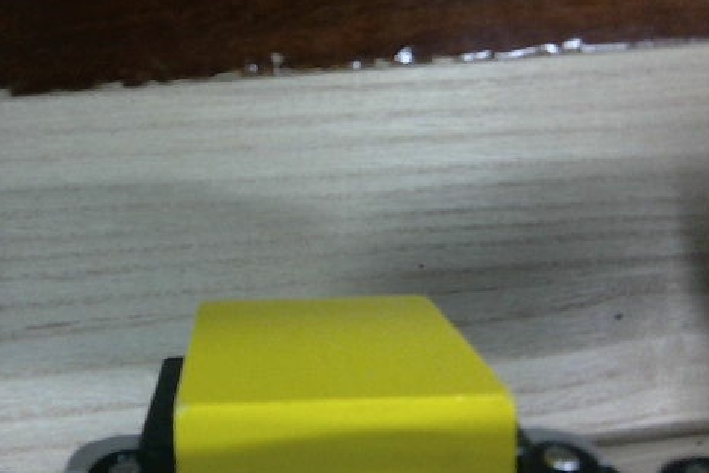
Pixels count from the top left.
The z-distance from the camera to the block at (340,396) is 10.6 cm.
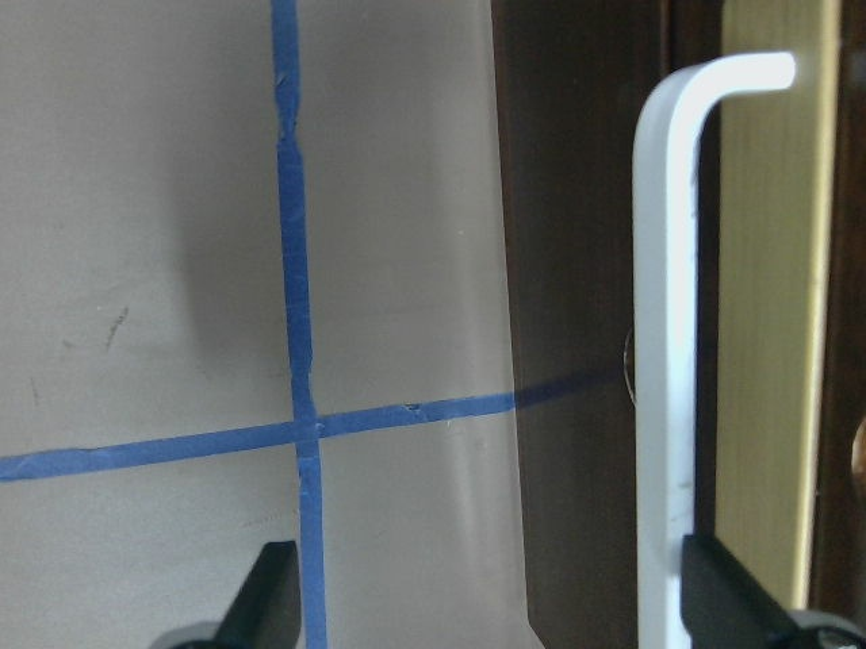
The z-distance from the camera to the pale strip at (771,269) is 15.6 cm.
